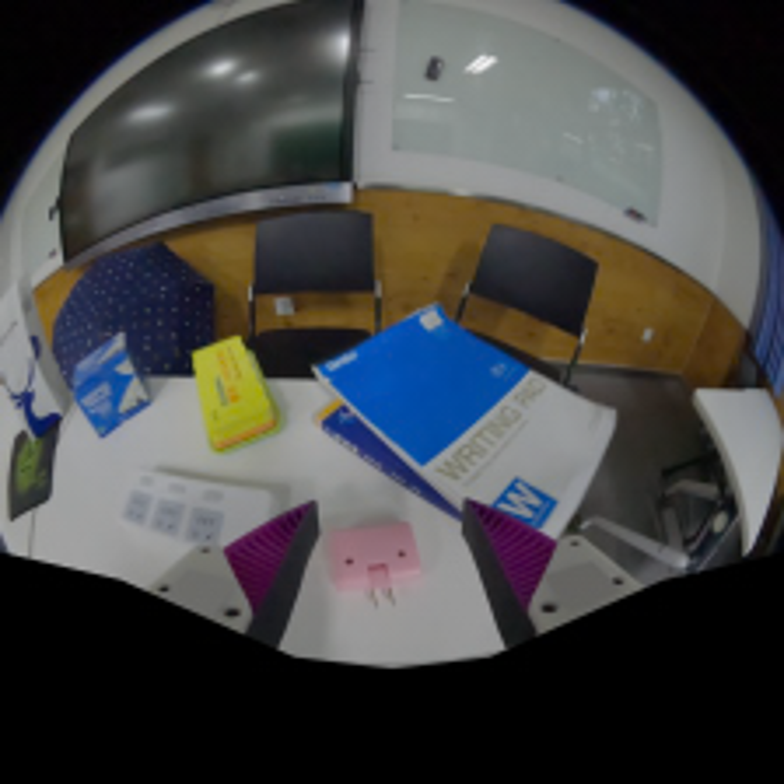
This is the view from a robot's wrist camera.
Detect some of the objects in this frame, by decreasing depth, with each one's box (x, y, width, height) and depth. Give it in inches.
black chair: [455, 224, 143, 161]; 37.1 in
black chair: [248, 210, 134, 168]; 37.0 in
blue and white book: [315, 304, 301, 235]; 12.6 in
dark blue book: [318, 399, 144, 123]; 12.4 in
yellow box: [192, 336, 88, 116]; 11.5 in
pink plug adapter: [326, 522, 94, 84]; 8.2 in
white power strip: [119, 469, 157, 77]; 8.2 in

